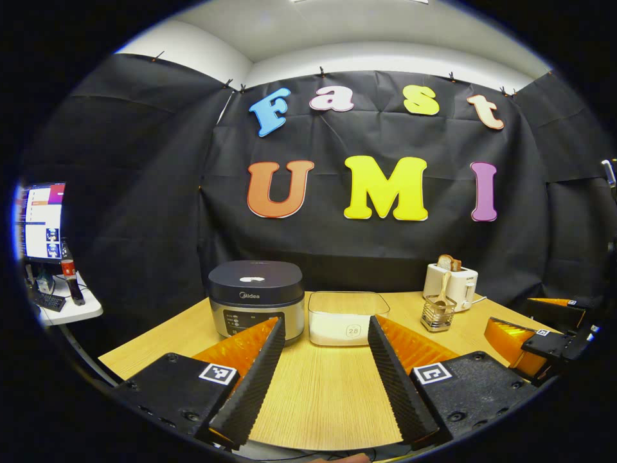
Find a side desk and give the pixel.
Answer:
(72, 308)

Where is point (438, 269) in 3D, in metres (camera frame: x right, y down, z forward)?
(0.447, 0.150, 0.595)

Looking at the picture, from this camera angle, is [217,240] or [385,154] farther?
[217,240]

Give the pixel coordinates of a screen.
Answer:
[42, 222]

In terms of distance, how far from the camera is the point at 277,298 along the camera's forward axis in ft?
1.186

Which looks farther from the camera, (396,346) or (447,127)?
(447,127)

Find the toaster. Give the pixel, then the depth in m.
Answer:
[451, 285], 0.479 m

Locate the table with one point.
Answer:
(319, 399)

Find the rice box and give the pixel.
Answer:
[345,318]

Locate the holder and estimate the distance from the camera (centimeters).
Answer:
(438, 313), 40.1 centimeters

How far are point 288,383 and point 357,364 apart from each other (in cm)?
14.5

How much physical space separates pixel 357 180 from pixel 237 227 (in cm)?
56.2

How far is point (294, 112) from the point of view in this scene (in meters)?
0.849

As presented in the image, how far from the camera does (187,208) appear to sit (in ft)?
2.835

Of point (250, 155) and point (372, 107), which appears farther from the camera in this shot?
point (250, 155)

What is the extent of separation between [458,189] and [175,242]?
4.086 ft

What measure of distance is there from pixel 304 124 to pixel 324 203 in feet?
1.484

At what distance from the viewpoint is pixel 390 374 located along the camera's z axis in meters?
0.073

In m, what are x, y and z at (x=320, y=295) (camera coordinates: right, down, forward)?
(0.039, 0.260, 0.695)

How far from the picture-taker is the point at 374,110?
2.383 ft

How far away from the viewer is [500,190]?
526 mm

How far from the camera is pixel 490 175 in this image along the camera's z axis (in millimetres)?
548

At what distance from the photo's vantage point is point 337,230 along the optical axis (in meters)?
0.791
